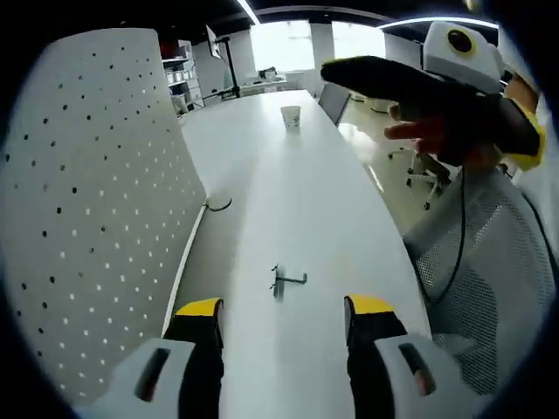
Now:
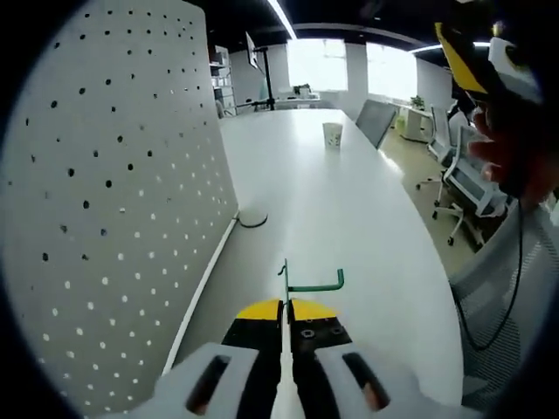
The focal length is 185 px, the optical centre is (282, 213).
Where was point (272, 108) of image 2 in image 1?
[237, 95]
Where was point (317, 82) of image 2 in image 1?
[283, 64]
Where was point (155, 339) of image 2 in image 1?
[150, 313]
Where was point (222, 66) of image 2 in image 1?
[186, 60]
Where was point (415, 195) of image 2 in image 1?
[386, 165]
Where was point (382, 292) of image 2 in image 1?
[334, 253]
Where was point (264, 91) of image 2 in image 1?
[228, 79]
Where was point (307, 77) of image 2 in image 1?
[272, 60]
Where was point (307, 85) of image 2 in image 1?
[272, 69]
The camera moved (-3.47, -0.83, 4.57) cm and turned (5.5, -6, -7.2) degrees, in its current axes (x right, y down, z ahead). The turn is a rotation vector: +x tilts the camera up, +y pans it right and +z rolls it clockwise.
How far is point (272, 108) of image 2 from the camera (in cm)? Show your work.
In image 1: (237, 95)
Lens distortion: too large to triangulate
Depth by eye ≈ 175.5 cm
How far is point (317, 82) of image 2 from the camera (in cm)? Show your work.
In image 1: (283, 64)
Lens distortion: too large to triangulate
Depth by eye ≈ 410.8 cm
